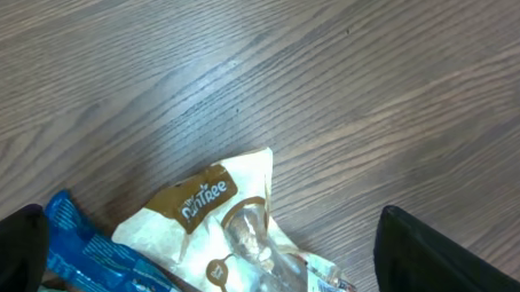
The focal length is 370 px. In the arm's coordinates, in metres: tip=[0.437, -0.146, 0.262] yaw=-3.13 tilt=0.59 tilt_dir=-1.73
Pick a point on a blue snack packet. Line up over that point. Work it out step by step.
Blue snack packet: pixel (94, 263)
Spot straight below the gripper: (172, 165)
Offset right in the picture: about -0.063 m
Offset up in the picture: about -0.078 m
Picture right, in the arm's axes = (cos(yaw), sin(yaw)) = (cos(-3.13), sin(-3.13)) = (-1.000, -0.012)
Picture up, in the arm's axes = (-sin(yaw), cos(yaw)) = (0.012, -1.000)
Move = offset right * picture right + offset up * picture up = -0.063 * (-1.000, -0.012) + (-0.078) * (0.012, -1.000) = (0.062, 0.079) m
Target = tip + move = (0.437, -0.146) + (0.062, 0.079) = (0.499, -0.067) m
Length of the move = sqrt(0.062^2 + 0.079^2) = 0.100 m
Lined up before moving (within 0.02 m)? 0.100 >= 0.02, so no
